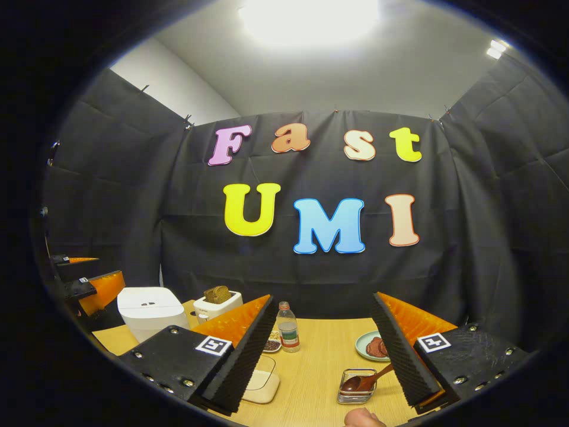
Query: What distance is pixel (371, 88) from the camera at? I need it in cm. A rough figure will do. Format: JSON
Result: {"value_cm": 184}
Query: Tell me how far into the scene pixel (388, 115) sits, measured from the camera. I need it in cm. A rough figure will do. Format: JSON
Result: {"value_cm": 103}
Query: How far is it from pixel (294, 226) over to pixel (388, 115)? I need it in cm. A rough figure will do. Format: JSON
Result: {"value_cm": 109}
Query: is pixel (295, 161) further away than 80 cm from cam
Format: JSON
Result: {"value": true}
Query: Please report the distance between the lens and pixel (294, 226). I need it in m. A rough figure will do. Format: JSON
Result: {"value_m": 0.97}
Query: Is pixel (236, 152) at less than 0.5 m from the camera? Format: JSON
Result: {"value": false}
